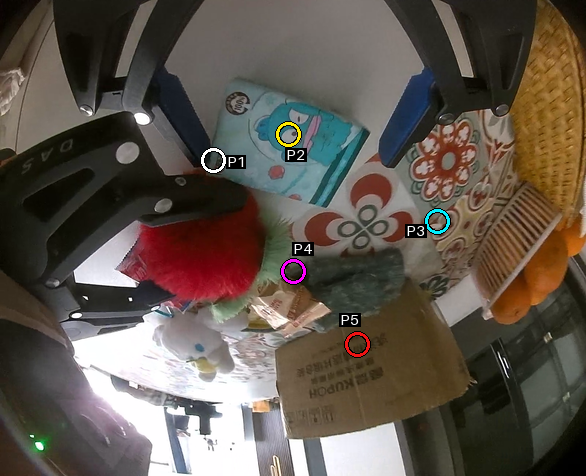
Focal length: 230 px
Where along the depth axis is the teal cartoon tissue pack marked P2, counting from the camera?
Roughly 9.7 cm.
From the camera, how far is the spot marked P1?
Estimated at 10.0 cm.
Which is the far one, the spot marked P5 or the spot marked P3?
The spot marked P5 is the farther one.
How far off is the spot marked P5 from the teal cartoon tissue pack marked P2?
22.9 cm
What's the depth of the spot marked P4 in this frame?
Approximately 20.0 cm.
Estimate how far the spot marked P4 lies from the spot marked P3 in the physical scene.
I'd say 14.6 cm.
